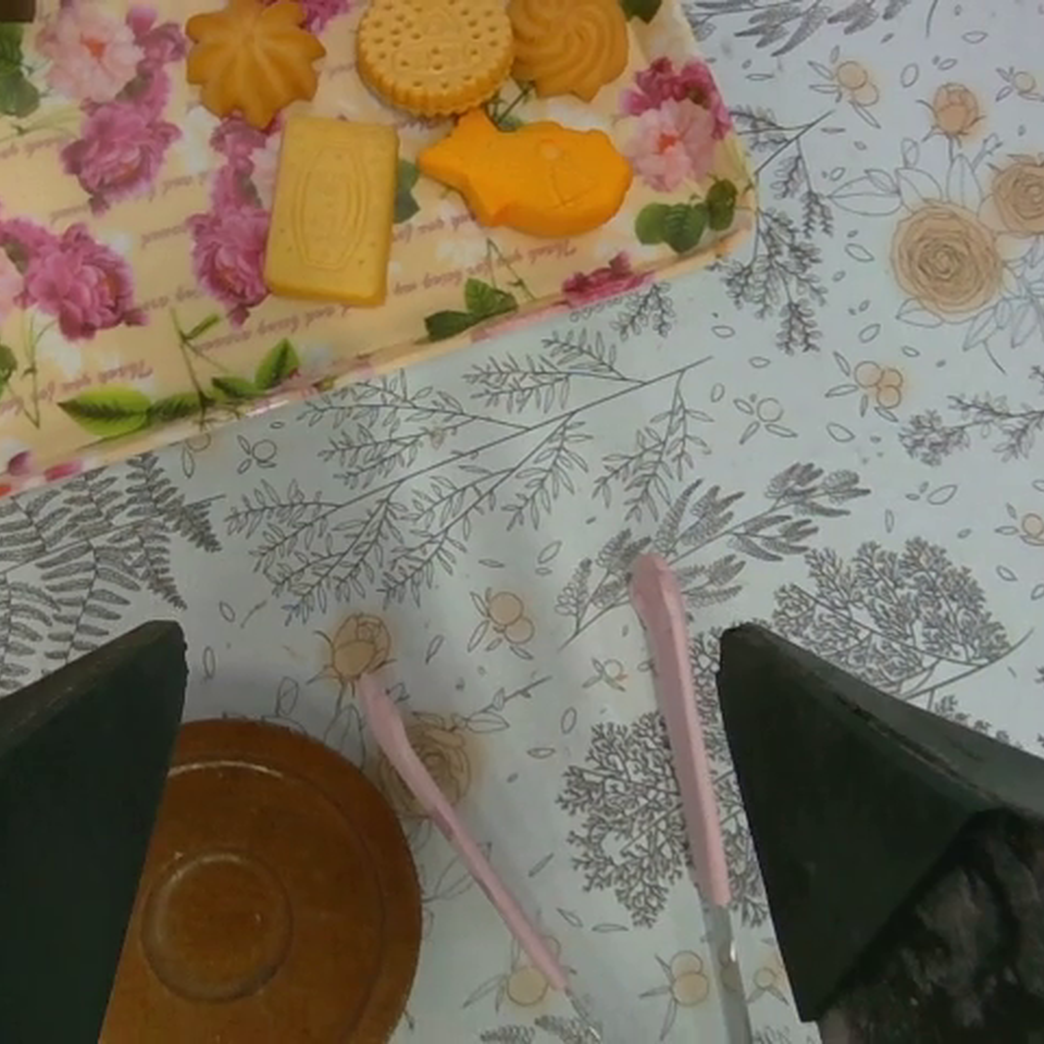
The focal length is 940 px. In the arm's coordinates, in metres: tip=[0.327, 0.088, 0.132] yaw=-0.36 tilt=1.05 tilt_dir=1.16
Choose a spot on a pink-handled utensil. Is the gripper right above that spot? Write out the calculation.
Pink-handled utensil: pixel (653, 577)
Spot straight below the gripper: (417, 671)
Error right in the image ~ 0.065 m
Error up in the image ~ 0.024 m
Image right, in the arm's axes = (cos(yaw), sin(yaw)) = (cos(-0.36), sin(-0.36)) = (0.936, -0.352)
Image up, in the arm's axes = (-sin(yaw), cos(yaw)) = (0.352, 0.936)
Move = error right * image right + error up * image up = 0.065 * (0.936, -0.352) + 0.024 * (0.352, 0.936) = (0.069, 0.000) m
New position = tip + move = (0.327, 0.088) + (0.069, 0.000) = (0.396, 0.088) m
Length of the move = sqrt(0.069**2 + 0.000**2) = 0.069 m
Lined up (within 0.02 m)? 0.069 >= 0.02, so no
